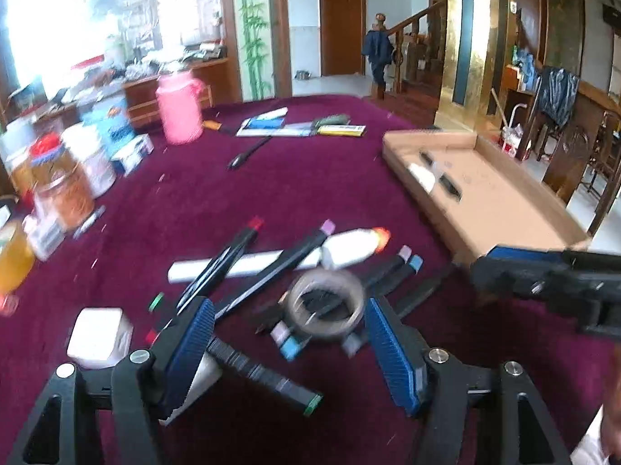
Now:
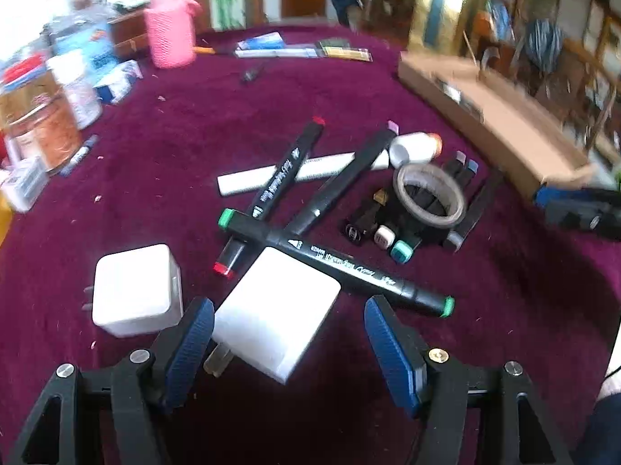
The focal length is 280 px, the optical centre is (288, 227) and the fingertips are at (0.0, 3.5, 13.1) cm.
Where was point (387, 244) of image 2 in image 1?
[277, 342]
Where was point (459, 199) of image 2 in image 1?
[358, 307]
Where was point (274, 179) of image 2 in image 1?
[202, 275]
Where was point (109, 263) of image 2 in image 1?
[85, 317]
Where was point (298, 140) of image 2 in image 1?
[235, 239]
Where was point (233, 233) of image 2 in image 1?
[159, 316]
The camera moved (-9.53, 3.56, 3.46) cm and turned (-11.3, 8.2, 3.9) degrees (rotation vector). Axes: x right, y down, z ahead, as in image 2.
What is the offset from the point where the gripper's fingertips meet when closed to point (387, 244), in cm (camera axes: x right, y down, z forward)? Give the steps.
Same point in image 1: (277, 342)
Lens distortion: small
Corrected for the turn = (277, 342) rotated by (11.3, -8.2, -3.9) degrees = (244, 284)
Disparity in x = 244 − 387 = -143 px
Pixels from centre = 244 − 288 = -44 px
Depth = (focal length × move right − pixels from centre × move ahead) / disparity = (280 × (-9.53) − (-44) × 3.46) / (-143) = (-2668.4 − (-152.24)) / (-143) = -2516.16 / (-143) = 17.6 cm
Right of the camera ≈ 6.6 cm
Down from the camera ≈ 1.1 cm
Offset = (right, down, depth) − fingertips = (6.6, 1.1, 17.6) − (0.0, 3.5, 13.1) = (6.6, -2.4, 4.5) cm
Between the fingers? no
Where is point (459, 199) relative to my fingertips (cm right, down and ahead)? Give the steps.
Same point in image 1: (358, 307)
Lens distortion: too large to triangulate
Depth by eye ≈ 16.7 cm
Right of the camera ≈ 11.8 cm
Down from the camera ≈ -1.9 cm
Offset = (right, down, depth) − fingertips = (11.8, -1.9, 16.7) − (0.0, 3.5, 13.1) = (11.8, -5.4, 3.6) cm
Between the fingers? no
